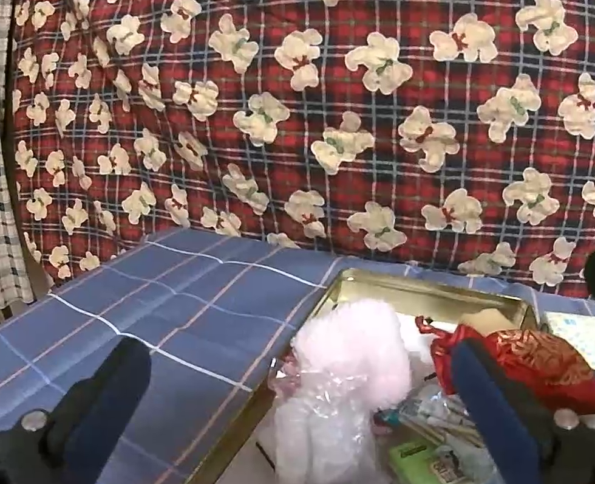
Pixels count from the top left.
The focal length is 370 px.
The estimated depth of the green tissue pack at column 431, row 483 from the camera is 16.6cm.
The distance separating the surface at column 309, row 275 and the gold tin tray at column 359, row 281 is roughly 9.2cm.
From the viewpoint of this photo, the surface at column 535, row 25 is 29.6cm away.
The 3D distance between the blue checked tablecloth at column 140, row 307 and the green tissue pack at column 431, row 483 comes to 32.6cm.
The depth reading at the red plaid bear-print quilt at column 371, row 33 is 37.1cm.
